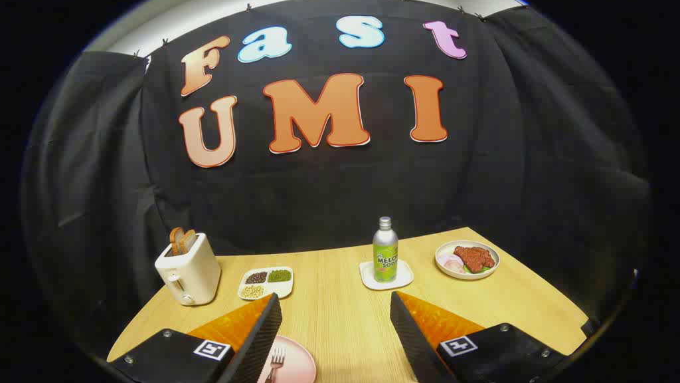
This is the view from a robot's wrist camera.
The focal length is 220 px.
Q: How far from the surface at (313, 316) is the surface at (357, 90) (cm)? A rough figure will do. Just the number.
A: 80
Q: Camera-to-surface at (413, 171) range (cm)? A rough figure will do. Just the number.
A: 79
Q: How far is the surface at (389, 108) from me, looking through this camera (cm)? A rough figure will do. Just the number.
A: 72
